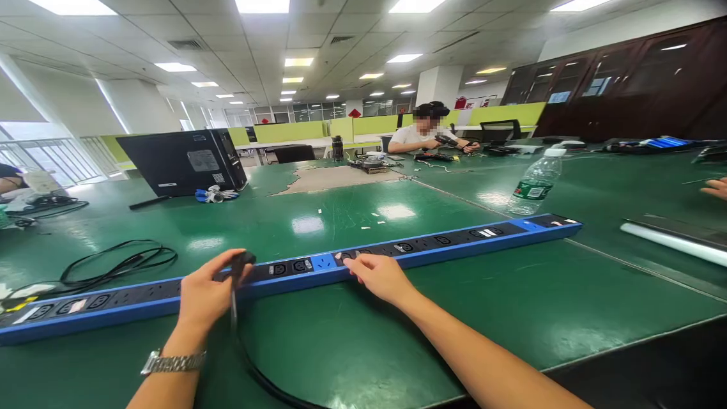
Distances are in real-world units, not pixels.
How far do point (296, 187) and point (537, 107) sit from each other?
4858 millimetres

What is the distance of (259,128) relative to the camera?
393.2 cm

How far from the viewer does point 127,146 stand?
653 millimetres

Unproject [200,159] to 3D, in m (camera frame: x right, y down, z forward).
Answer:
(-0.734, -0.275, 0.778)

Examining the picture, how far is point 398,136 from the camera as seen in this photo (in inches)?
73.79

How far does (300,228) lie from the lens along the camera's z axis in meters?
0.558

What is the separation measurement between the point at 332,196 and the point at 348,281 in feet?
1.684

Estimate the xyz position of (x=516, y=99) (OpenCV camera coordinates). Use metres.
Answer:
(3.283, -3.097, 5.267)

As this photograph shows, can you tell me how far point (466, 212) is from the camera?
2.296ft

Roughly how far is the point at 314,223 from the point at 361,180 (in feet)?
1.672

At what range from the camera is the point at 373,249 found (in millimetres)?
421

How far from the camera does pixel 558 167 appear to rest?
1.986 feet

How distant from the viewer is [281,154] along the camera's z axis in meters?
1.987

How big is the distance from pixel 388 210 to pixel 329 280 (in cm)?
38.7

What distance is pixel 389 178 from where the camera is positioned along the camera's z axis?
1.070 m

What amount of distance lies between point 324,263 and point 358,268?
7.8cm

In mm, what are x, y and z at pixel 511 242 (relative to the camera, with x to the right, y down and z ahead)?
(297, 105, 493)
